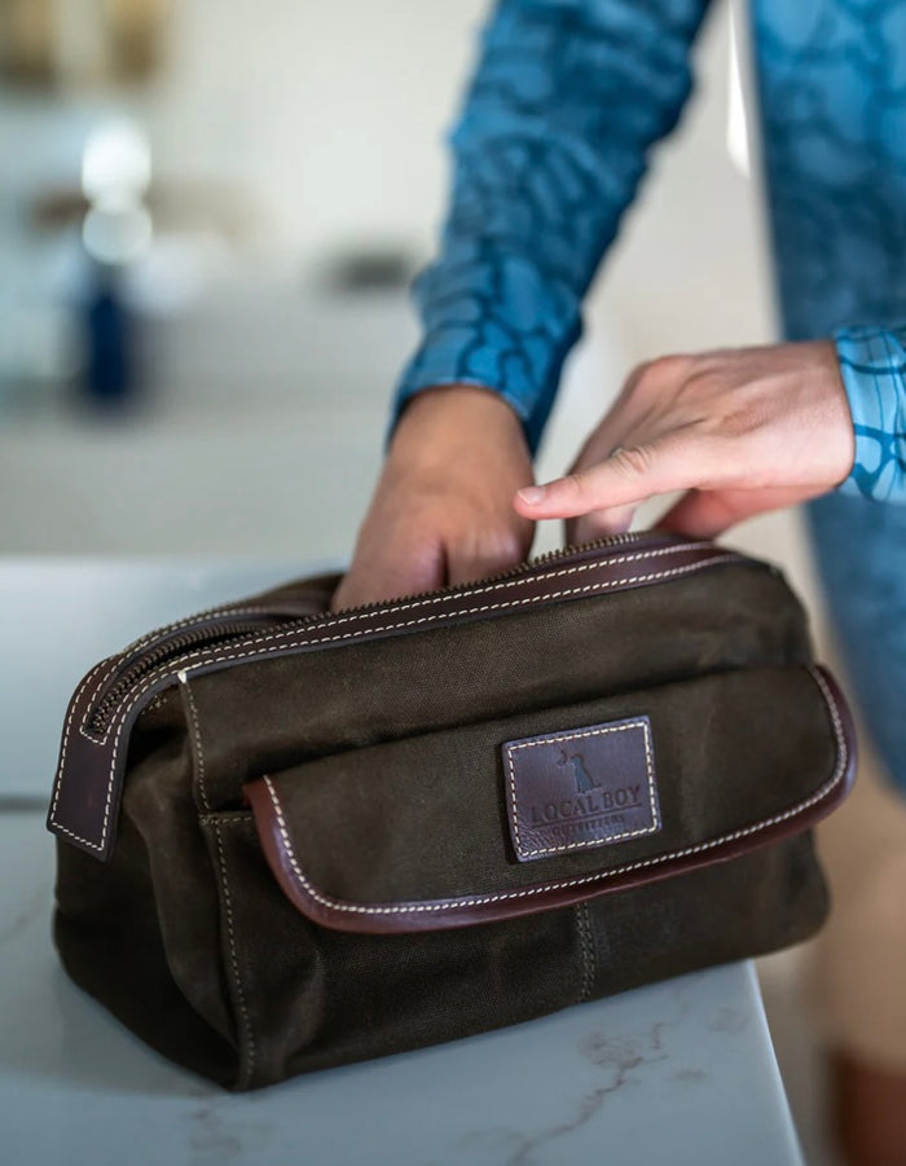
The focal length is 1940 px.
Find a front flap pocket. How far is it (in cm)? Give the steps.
Pixel: (555, 803)
Edges: (271, 859), (850, 740)
Size in pixels = √((850 - 271)² + (859 - 740)²) = 591 px
Physical size ≈ 19.5 cm
Distance from the camera = focal length · physical size / size in pixels = 1940 · 19.5 / 591 = 64.0 cm
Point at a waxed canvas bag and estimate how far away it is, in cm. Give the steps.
Pixel: (444, 806)
Edges: (62, 891), (845, 716)
Size in pixels = √((845 - 62)² + (891 - 716)²) = 802 px
Physical size ≈ 26.3 cm
Distance from the camera = focal length · physical size / size in pixels = 1940 · 26.3 / 802 = 63.6 cm
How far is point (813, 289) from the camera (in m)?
0.942
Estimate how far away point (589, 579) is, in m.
0.667
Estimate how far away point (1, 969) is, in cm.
66.6
